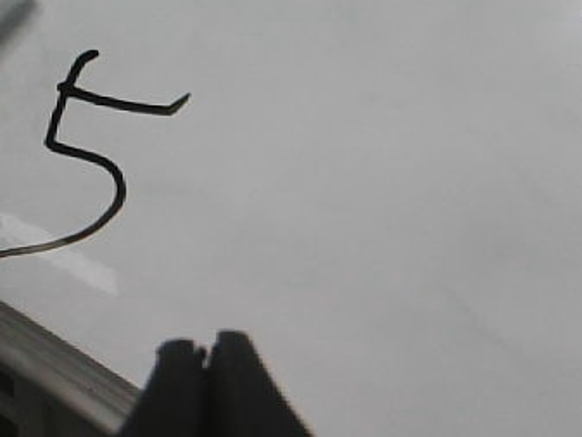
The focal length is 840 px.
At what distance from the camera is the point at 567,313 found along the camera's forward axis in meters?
0.271

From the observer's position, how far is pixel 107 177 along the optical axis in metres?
0.328

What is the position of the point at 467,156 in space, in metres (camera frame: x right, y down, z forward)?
(0.058, -0.021, 0.288)

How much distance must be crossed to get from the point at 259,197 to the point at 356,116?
0.045 meters

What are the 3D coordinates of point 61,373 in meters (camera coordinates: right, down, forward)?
(-0.085, 0.058, 0.312)

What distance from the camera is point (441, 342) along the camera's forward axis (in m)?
0.279

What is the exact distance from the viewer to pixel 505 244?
0.279 metres

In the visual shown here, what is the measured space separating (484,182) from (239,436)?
0.212m

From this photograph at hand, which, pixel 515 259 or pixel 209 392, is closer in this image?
pixel 209 392

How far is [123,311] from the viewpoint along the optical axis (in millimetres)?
315

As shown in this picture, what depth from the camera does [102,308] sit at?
1.042 feet

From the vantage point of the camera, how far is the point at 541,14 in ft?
0.961

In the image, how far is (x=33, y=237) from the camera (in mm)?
333

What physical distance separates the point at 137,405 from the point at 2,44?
0.303 metres

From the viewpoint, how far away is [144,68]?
0.332 m

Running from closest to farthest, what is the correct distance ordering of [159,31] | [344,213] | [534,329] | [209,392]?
[209,392] → [534,329] → [344,213] → [159,31]

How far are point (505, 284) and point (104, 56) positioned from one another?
179 millimetres

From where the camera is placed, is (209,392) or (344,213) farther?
(344,213)

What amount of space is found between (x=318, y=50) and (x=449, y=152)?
62 mm

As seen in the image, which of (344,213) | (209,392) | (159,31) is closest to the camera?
(209,392)

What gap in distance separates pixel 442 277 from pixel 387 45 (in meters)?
0.085

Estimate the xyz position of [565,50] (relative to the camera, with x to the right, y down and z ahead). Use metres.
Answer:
(0.090, -0.056, 0.288)

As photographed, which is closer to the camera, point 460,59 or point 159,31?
point 460,59
